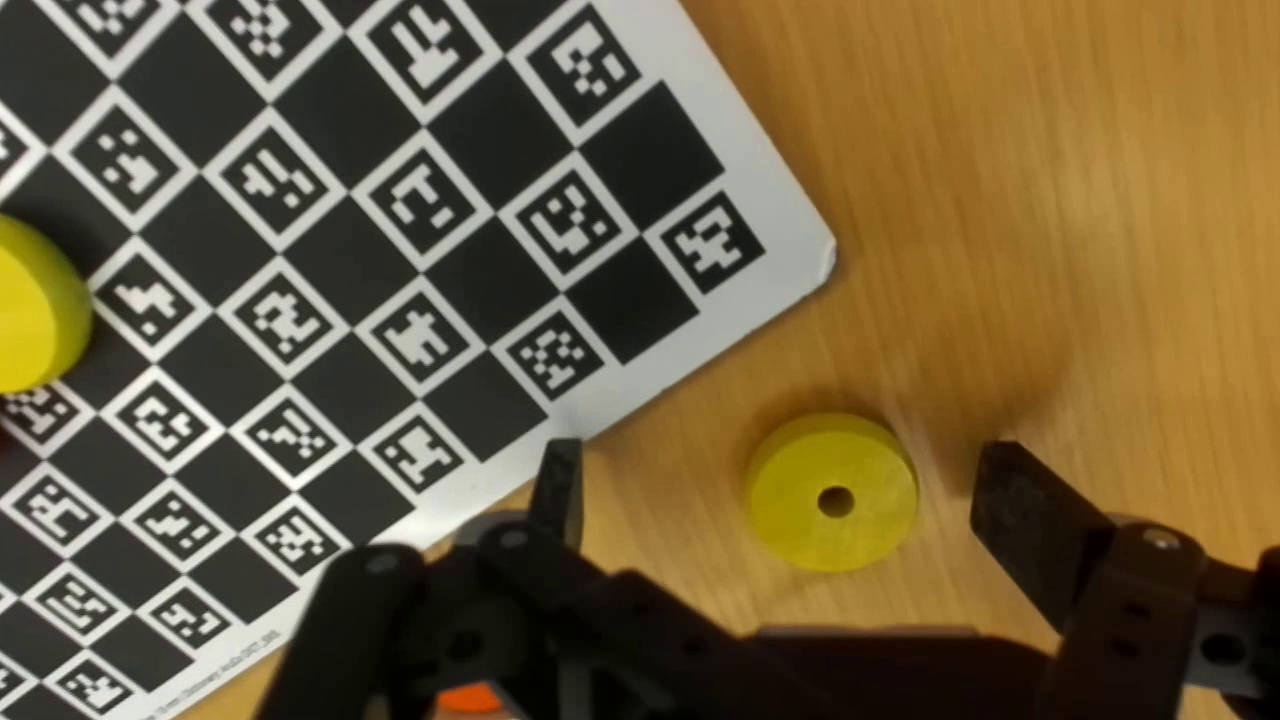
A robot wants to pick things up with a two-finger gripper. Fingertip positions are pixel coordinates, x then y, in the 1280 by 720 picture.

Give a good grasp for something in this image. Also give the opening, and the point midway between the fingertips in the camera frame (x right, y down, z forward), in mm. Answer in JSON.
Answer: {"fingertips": [[702, 530], [964, 445]], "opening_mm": 59, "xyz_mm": [41, 27, 161]}

